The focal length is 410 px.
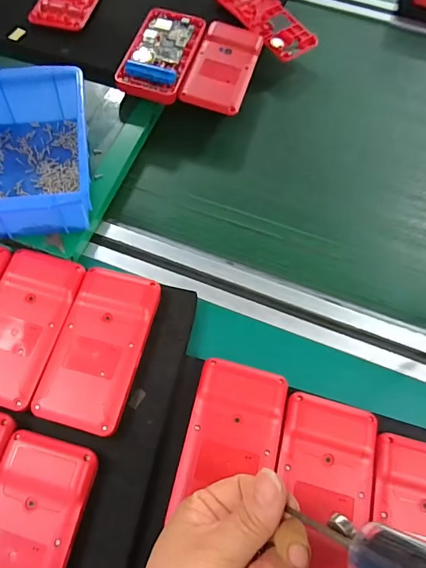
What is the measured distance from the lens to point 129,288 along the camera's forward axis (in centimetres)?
31.2

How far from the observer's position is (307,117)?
486 mm

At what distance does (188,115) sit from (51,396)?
31.9cm

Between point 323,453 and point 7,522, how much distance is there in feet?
0.69

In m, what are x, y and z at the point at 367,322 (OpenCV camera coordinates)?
(0.128, 0.033, 0.365)

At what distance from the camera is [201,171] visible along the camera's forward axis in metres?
0.42

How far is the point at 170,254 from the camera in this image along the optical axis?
370 millimetres

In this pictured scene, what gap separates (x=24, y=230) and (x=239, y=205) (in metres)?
0.20

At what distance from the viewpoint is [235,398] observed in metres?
0.29

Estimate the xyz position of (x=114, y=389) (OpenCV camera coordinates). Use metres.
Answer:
(-0.069, 0.074, 0.280)

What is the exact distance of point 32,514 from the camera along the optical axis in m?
0.24

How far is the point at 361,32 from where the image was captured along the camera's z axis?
0.55 m

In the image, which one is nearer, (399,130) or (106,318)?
(106,318)

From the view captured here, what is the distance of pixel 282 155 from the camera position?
0.45m

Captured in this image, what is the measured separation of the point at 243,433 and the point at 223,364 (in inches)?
1.93

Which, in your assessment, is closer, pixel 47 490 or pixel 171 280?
pixel 47 490

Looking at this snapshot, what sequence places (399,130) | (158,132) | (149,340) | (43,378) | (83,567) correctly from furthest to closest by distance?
(399,130) → (158,132) → (149,340) → (43,378) → (83,567)

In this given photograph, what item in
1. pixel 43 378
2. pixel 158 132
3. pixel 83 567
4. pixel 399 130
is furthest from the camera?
pixel 399 130

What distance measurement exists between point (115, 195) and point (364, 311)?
0.25 metres

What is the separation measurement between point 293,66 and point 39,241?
353mm

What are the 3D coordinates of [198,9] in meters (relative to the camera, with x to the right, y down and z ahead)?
(-0.018, -0.307, 0.475)

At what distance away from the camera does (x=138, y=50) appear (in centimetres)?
42.7

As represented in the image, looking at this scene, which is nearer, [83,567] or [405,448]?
[83,567]
